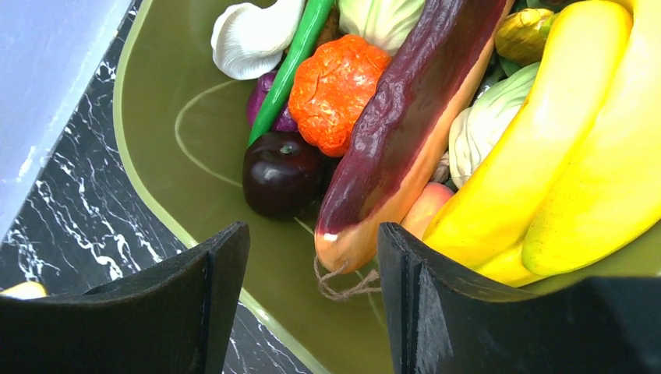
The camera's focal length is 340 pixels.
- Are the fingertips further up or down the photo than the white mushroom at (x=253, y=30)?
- Down
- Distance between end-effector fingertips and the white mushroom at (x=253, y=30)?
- 152 mm
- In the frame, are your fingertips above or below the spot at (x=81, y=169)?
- Below
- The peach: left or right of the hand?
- Right
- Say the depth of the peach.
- 223 mm
